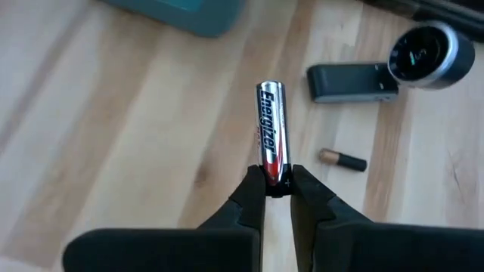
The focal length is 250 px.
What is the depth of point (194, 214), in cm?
23.3
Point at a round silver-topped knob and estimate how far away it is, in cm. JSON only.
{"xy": [427, 51], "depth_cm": 22.9}
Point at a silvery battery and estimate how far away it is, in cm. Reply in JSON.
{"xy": [270, 129], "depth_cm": 10.0}
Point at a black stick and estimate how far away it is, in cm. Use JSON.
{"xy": [352, 81], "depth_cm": 27.1}
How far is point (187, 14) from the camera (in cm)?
24.3
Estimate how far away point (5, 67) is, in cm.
24.8
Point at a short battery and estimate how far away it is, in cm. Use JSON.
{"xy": [342, 159], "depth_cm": 25.7}
